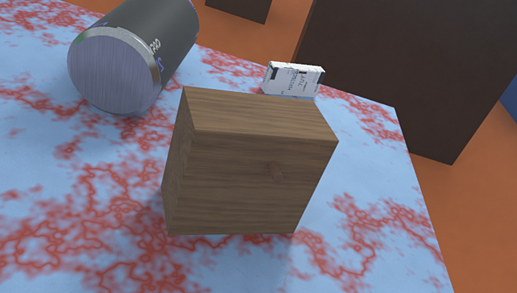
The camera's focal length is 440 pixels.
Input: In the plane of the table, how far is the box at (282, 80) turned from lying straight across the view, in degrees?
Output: 21
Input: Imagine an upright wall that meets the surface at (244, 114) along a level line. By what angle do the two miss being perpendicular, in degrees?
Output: 0
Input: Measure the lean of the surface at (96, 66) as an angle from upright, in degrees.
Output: 0
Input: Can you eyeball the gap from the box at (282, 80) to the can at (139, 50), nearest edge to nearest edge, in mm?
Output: 69
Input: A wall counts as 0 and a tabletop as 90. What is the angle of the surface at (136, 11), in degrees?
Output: 86
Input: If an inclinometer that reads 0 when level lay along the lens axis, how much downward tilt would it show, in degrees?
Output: 34
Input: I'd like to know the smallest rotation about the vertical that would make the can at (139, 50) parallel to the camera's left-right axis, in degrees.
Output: 83
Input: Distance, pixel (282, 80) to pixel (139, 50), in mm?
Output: 160
